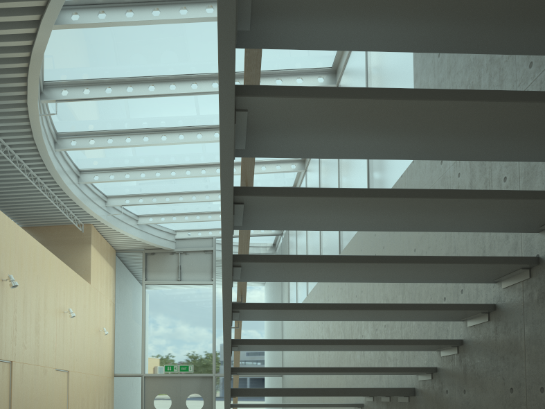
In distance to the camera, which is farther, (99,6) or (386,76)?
(99,6)

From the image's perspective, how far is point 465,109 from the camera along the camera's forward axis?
2.15 meters

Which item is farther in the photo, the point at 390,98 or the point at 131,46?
the point at 131,46

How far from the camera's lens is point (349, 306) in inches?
131

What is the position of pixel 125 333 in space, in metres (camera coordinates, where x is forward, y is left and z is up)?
(16.05, 4.11, -3.51)

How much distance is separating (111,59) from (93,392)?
26.1 ft

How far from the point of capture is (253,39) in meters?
2.04

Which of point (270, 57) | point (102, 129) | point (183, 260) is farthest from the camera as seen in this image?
point (183, 260)

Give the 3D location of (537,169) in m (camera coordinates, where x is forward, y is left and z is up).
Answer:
(3.10, -1.31, 0.16)

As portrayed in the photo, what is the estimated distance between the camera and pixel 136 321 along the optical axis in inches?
637

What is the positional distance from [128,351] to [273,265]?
14078 mm

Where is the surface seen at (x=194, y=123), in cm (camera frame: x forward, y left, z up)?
(1043, 131, 128)

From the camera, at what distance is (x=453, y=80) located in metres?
4.40

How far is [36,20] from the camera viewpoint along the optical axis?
671 centimetres

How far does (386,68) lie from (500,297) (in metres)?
3.55

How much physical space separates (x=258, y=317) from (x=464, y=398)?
1.44m

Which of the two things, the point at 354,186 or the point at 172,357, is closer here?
the point at 354,186

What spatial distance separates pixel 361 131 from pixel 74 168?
1025 cm

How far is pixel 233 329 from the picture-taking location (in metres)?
16.3

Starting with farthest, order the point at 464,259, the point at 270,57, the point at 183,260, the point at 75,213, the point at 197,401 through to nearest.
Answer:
the point at 183,260
the point at 197,401
the point at 75,213
the point at 270,57
the point at 464,259

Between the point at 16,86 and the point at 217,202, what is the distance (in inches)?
288

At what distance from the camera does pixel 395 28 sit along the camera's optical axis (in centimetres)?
200

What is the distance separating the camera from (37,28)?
670cm
